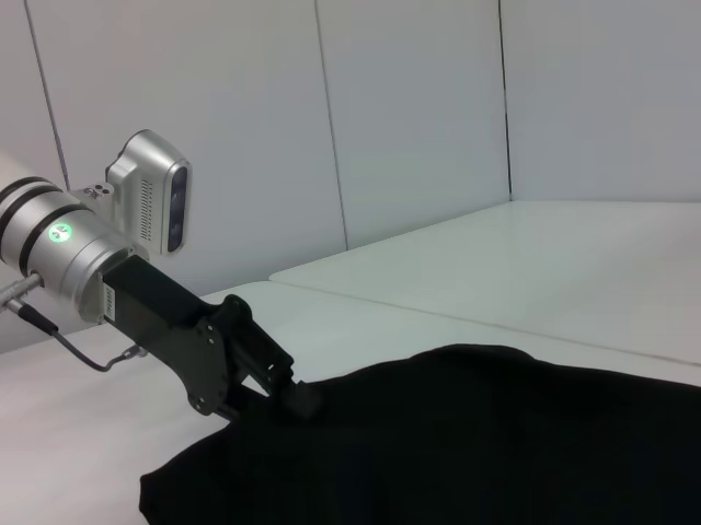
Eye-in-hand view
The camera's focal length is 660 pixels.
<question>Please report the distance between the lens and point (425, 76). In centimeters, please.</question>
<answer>Its depth is about 112.8 cm.</answer>
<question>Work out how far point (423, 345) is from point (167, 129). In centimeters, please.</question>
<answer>49.8 cm or so.</answer>
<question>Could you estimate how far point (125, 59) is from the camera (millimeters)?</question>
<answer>About 842 mm from the camera.</answer>
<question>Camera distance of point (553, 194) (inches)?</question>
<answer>Close to 48.5 in.</answer>
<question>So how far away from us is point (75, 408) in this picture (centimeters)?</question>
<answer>Somewhere near 54.9 cm.</answer>
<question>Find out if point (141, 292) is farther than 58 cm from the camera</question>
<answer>no</answer>
